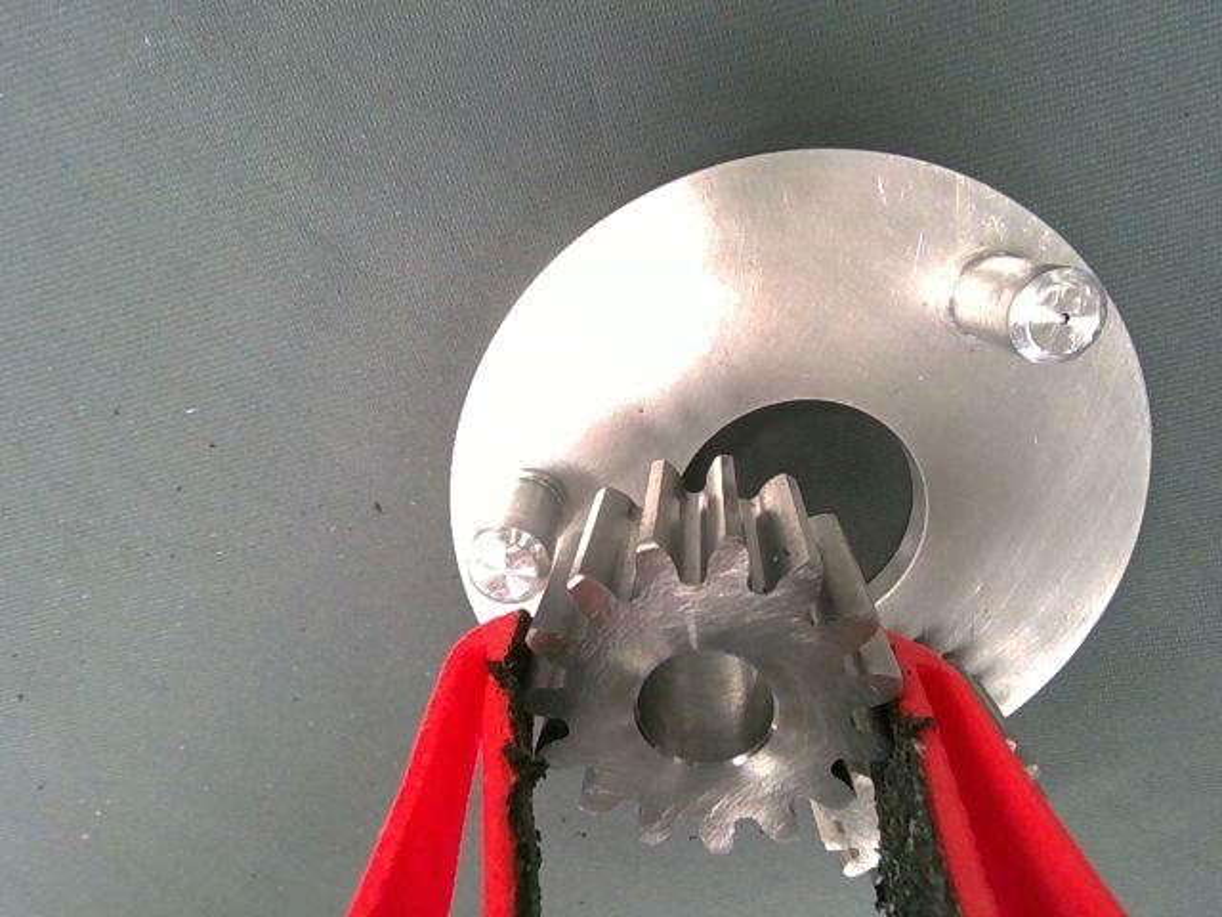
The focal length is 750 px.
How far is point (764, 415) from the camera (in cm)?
14.2
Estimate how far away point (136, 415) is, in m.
0.144
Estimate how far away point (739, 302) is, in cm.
12.9
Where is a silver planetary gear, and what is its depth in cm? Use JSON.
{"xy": [711, 640], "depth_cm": 7.9}
